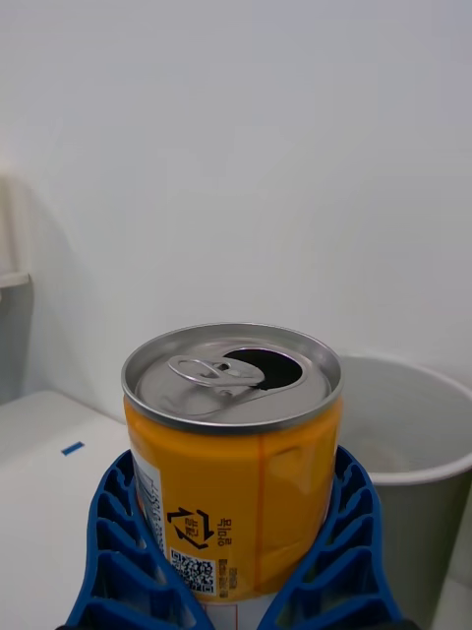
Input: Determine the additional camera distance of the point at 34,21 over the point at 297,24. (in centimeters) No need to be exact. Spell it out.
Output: twenty-two centimetres
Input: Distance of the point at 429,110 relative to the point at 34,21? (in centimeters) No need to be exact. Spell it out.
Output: sixty centimetres
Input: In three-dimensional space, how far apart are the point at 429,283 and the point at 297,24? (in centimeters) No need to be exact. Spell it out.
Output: twenty-seven centimetres
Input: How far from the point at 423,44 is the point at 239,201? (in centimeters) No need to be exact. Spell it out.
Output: twenty-two centimetres
